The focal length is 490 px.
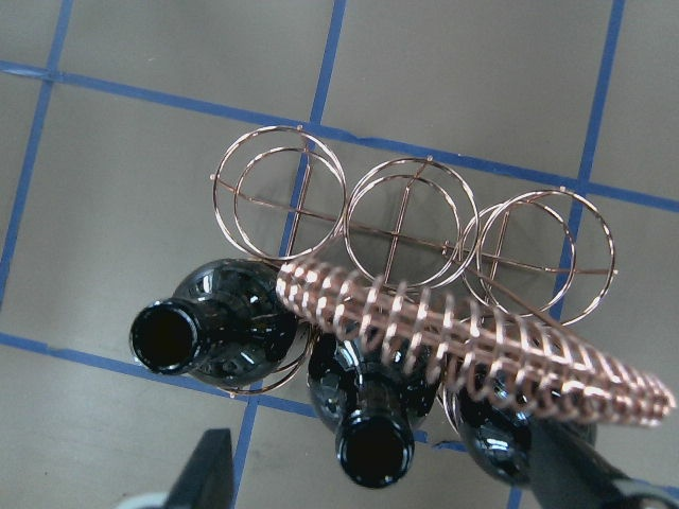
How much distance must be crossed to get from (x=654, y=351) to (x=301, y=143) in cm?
34.9

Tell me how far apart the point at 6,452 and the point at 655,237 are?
59.8cm

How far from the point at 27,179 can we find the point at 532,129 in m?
0.448

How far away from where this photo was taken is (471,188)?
421mm

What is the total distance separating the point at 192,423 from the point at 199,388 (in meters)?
0.031

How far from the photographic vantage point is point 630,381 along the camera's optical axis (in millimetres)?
109

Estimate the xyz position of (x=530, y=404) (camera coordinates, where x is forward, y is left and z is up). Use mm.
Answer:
(107, -40, -33)

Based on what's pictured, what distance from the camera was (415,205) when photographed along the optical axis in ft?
1.385

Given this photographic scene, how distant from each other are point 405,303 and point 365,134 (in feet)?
1.113

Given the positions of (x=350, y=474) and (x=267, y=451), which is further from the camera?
(x=267, y=451)

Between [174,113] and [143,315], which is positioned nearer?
[143,315]

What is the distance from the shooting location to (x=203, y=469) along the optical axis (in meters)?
0.119

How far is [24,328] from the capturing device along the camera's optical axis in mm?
436

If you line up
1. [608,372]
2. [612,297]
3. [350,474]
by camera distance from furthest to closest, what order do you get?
[612,297] > [350,474] > [608,372]

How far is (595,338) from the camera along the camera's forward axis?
0.415 m

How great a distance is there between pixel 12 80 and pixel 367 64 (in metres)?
0.321

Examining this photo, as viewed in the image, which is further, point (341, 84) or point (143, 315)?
point (341, 84)

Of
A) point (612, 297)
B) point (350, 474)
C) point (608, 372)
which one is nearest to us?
point (608, 372)

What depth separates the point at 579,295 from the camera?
415mm

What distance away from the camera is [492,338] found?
10.7 centimetres

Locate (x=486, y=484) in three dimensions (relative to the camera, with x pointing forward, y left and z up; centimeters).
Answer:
(42.0, -12.0, -20.0)

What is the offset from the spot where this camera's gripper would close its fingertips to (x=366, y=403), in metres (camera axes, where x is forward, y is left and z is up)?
(0.024, 0.003, 0.003)

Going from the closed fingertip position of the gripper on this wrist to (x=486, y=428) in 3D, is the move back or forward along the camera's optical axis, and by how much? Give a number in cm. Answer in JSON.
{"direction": "forward", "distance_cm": 10.3}

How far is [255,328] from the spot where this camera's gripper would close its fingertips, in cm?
10.6

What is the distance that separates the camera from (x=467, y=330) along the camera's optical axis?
106 mm

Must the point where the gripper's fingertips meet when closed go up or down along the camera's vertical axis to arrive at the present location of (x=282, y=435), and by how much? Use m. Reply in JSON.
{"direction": "down", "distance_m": 0.100}

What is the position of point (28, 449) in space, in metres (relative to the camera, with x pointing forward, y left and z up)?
(0.435, 0.284, -0.177)
